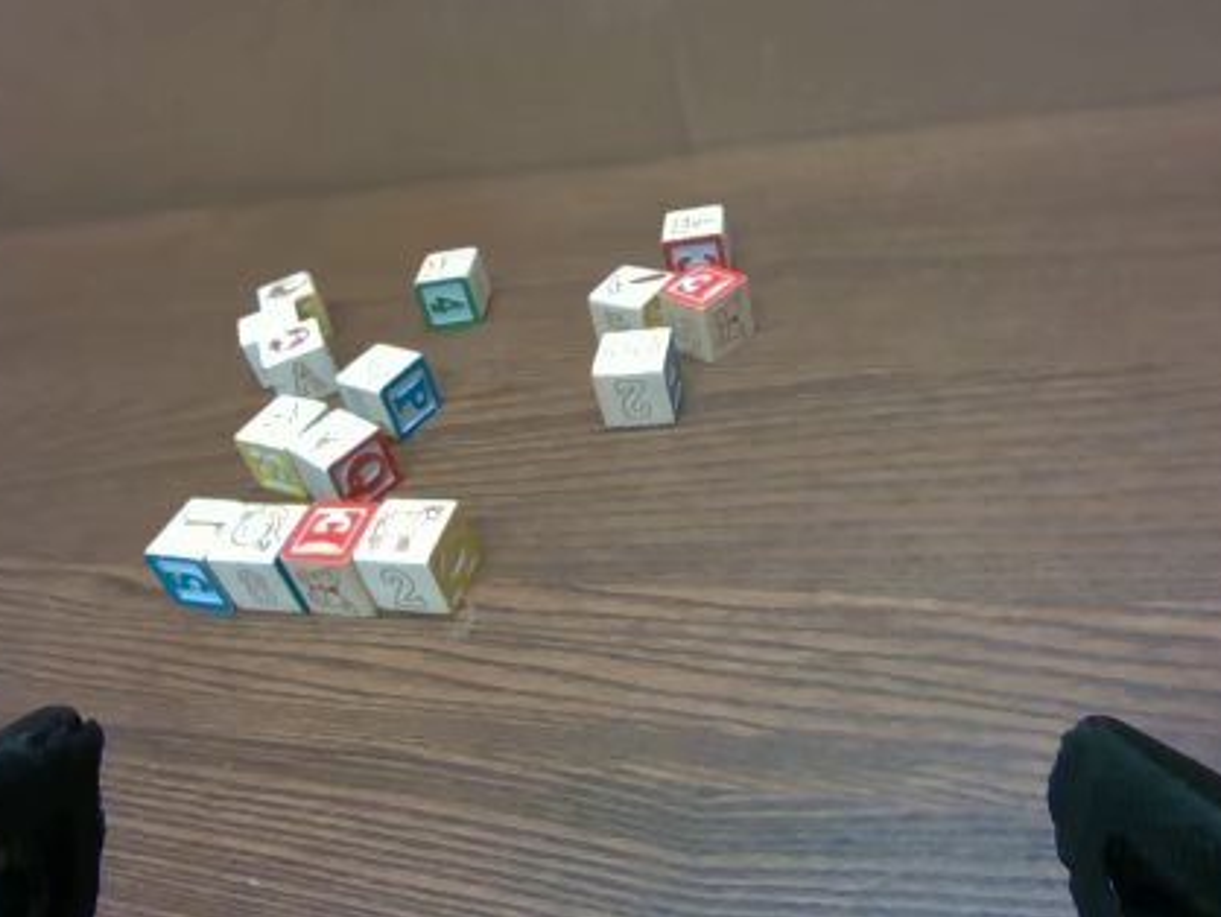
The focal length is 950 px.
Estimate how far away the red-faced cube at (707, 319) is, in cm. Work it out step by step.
True size ≈ 4.3 cm
Edge pixels: (700, 266), (714, 362)
Size in the image = √((714 − 700)² + (362 − 266)²) = 97 px
Distance from the camera = focal length × true size / size in the image = 950 × 4.3 / 97 = 42.1 cm
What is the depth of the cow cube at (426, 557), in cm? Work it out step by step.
True size ≈ 4.6 cm
Edge pixels: (354, 557), (480, 557)
Size in the image = 480 − 354 = 126 px
Distance from the camera = focal length × true size / size in the image = 950 × 4.6 / 126 = 34.7 cm
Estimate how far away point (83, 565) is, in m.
0.408
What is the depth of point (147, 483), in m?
0.450
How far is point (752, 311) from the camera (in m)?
0.450
